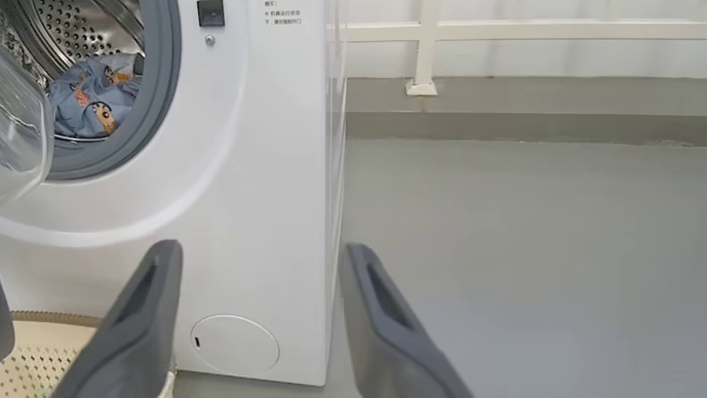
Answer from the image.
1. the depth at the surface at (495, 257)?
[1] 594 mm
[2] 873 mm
2
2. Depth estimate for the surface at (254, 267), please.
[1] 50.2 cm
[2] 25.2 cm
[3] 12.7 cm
1
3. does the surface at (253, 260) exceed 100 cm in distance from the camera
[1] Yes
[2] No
2
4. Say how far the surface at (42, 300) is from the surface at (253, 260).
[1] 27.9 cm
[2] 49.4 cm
1
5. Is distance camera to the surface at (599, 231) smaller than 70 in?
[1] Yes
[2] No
1
